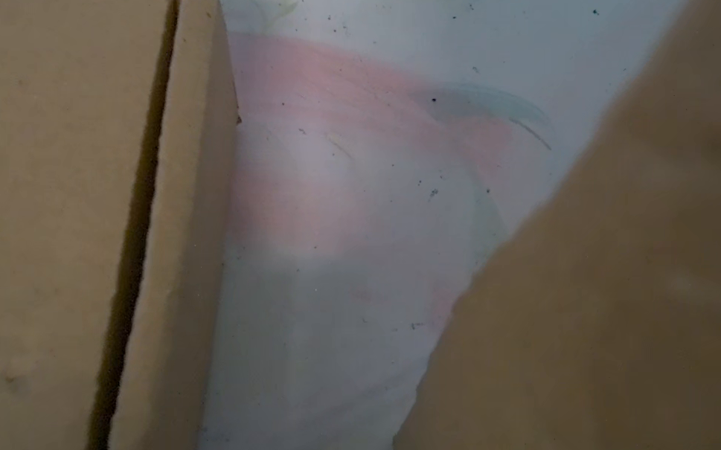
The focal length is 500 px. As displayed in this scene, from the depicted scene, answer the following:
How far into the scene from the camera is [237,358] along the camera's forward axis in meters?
0.148

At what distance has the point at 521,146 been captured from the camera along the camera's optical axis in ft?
0.593

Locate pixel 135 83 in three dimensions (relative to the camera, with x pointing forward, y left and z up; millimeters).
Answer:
(118, 49, 29)

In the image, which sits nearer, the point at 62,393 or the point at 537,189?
the point at 62,393

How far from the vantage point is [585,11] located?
209mm

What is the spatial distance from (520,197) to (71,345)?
0.135 m

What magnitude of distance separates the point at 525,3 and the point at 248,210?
0.465ft

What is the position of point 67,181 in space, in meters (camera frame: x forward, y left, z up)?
(0.109, 0.058, 0.008)

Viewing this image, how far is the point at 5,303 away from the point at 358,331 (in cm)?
8.5

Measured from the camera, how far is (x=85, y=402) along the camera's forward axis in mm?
95

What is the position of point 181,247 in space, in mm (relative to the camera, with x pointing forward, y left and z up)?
(105, 35, -4)

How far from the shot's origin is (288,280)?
0.157 metres

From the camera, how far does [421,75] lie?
0.621ft

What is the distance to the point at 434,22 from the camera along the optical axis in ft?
0.656

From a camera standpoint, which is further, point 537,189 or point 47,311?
point 537,189

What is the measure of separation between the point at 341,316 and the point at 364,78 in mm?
84

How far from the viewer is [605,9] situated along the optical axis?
0.689ft

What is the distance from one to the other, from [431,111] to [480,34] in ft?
0.139

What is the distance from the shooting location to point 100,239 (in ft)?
0.345

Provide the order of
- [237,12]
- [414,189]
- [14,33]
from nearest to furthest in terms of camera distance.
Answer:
1. [14,33]
2. [414,189]
3. [237,12]

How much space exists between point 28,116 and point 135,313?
4.8cm

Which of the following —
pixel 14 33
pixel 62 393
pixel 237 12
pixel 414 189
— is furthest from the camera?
pixel 237 12
